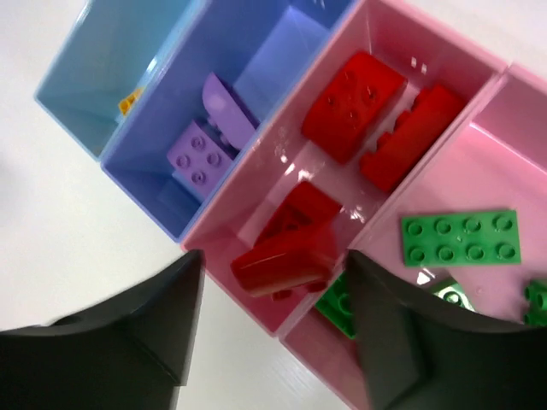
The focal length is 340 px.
<question>Interpolating halfway from the purple brick near (197, 157) toward the red plastic brick near (363, 89), is the new point to the left or right of where you started?
1. left 2. right</question>
<answer>2.</answer>
<question>If the green brick near (467, 238) were nudged slightly to the right from the camera's view, would the green brick near (467, 238) and the purple brick near (197, 157) end up further apart or closer together?
1. further apart 2. closer together</question>
<answer>1.</answer>
<question>Would the right arm have the shorter reach to the red plastic brick near (363, 89), if arms stood at the photo's left and right edges?
1. yes 2. no</question>
<answer>1.</answer>
<question>From the middle of the image, which direction, right or left, should a sideways sweep go so that it reaches the border having never met the green brick near (467, 238)?
1. right 2. left</question>
<answer>2.</answer>
